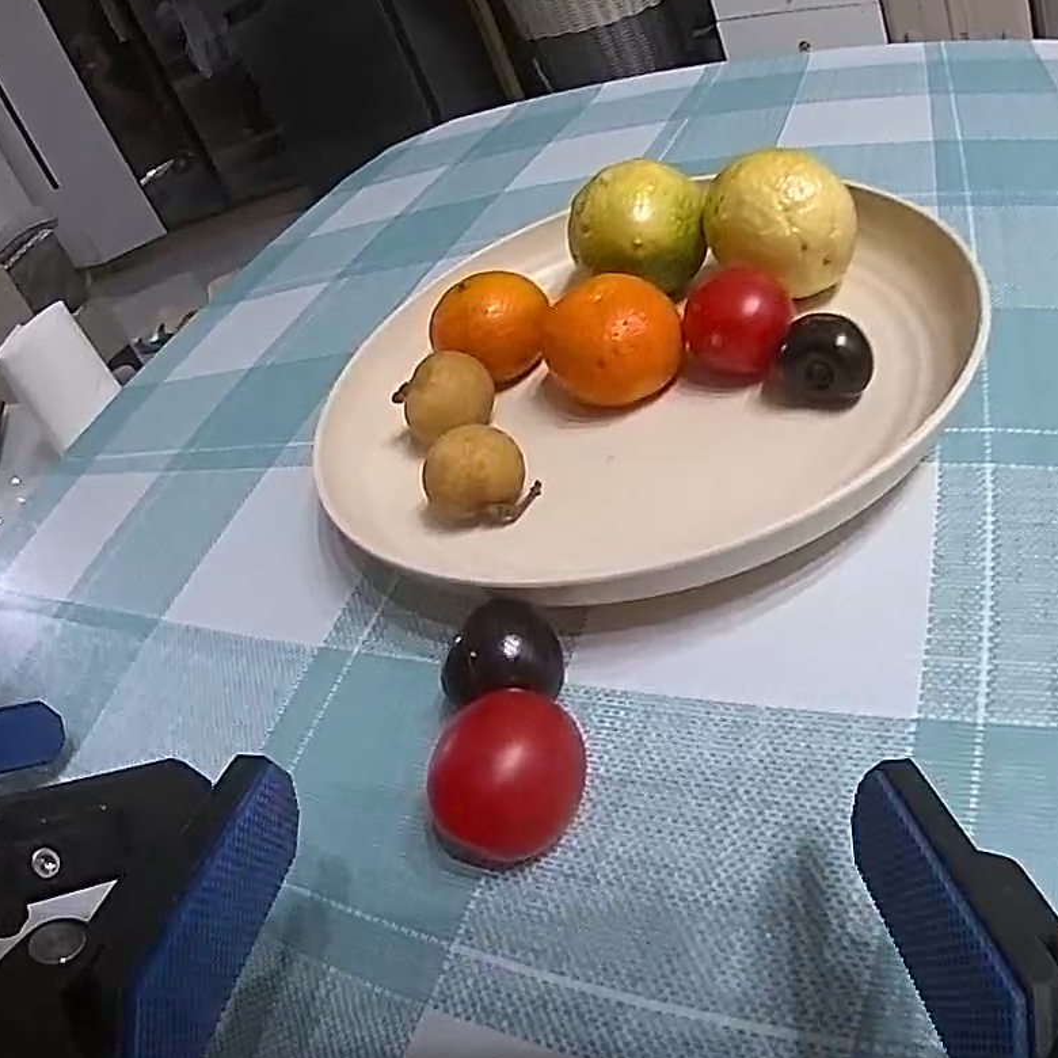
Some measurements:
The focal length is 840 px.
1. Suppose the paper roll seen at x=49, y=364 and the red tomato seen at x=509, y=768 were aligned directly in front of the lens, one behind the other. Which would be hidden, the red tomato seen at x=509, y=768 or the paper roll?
the paper roll
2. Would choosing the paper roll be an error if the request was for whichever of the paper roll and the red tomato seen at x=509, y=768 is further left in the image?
no
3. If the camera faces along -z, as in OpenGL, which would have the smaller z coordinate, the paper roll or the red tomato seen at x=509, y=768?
the paper roll
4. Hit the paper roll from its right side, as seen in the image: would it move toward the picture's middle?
no
